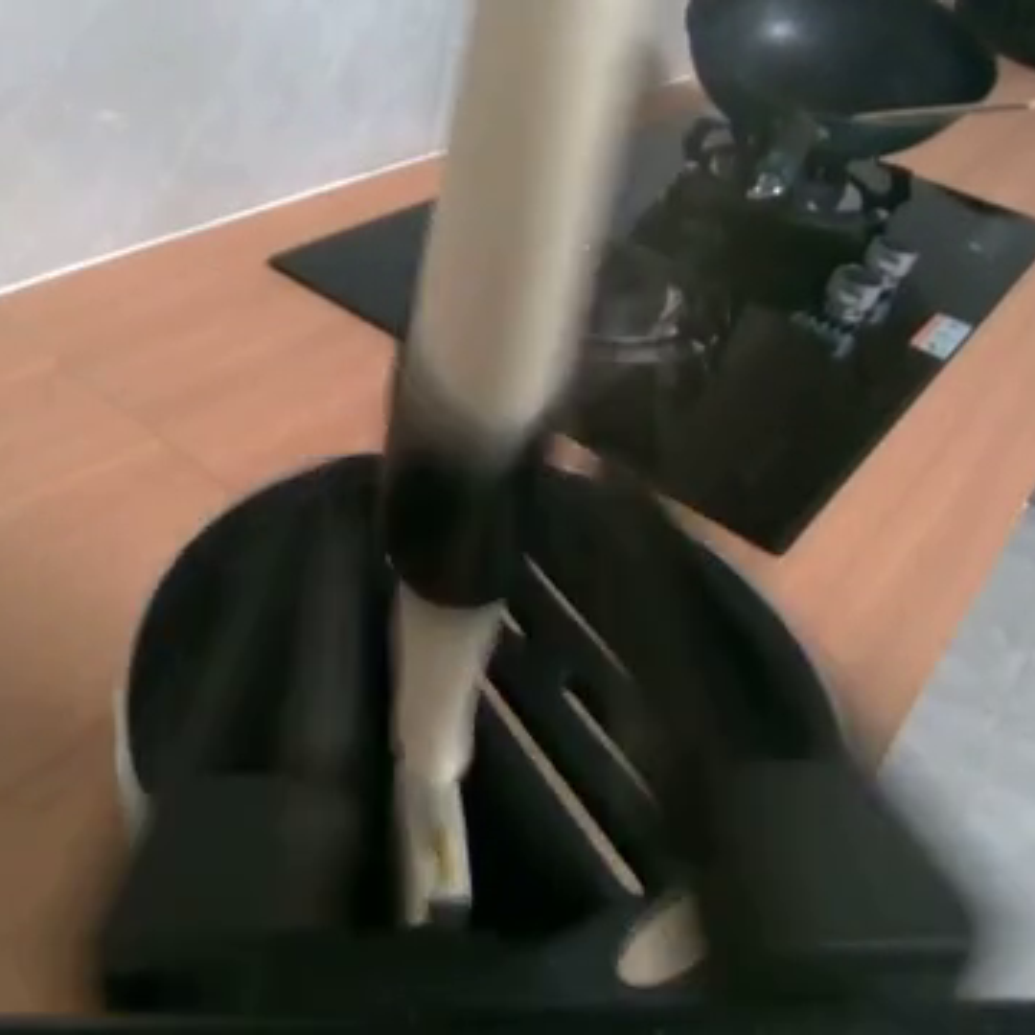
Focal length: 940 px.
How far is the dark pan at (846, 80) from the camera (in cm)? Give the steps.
True span ≈ 25.9 cm
Opposite edges: (700, 80), (993, 80)
Span in the image = 993 - 700 = 293 px
Distance from the camera = focal length × true span / span in the image = 940 × 25.9 / 293 = 83.1 cm
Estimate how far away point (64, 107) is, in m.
0.609
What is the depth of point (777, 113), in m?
0.822
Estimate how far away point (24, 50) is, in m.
0.568
